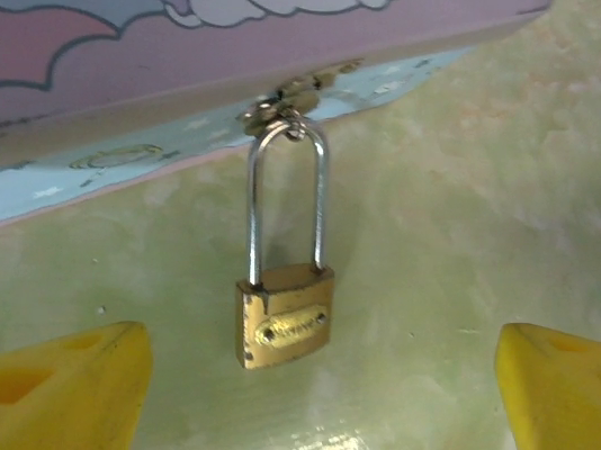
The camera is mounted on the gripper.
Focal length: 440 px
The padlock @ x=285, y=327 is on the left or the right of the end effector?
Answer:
left
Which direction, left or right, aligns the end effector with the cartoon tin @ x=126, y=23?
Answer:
Left, as far as I can tell.
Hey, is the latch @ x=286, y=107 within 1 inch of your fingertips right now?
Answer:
no
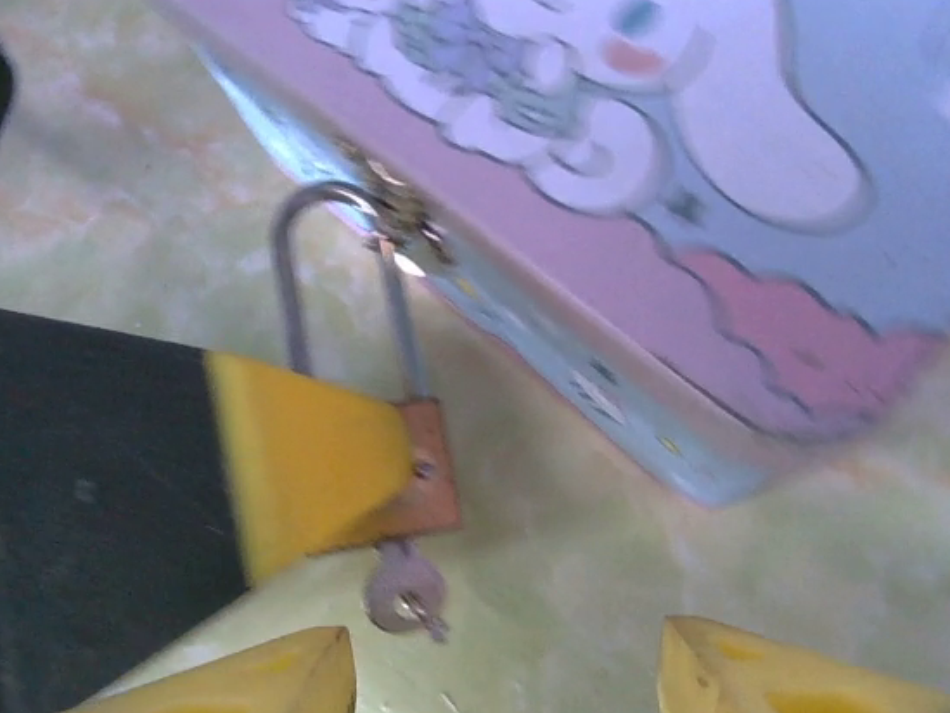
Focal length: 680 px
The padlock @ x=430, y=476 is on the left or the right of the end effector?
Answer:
left
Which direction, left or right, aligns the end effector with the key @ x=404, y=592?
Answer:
Left, as far as I can tell.
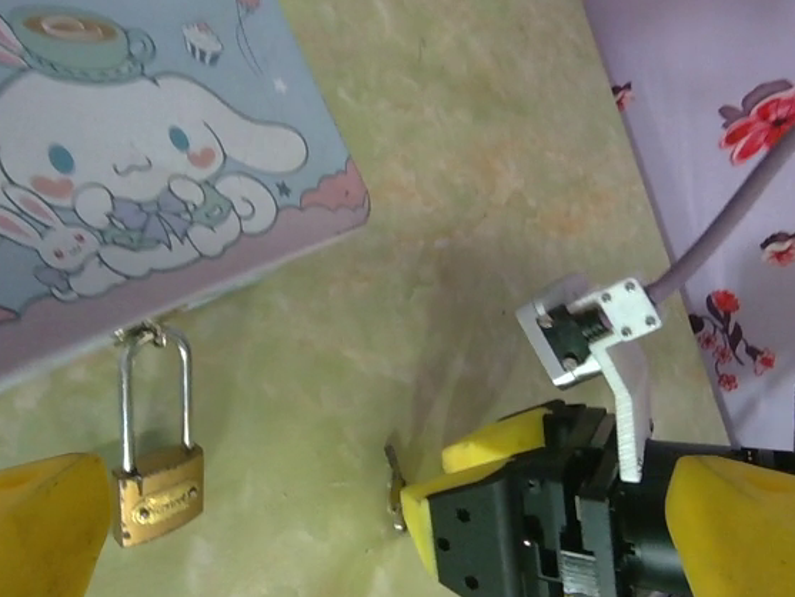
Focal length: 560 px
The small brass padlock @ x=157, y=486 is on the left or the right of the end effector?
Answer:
left
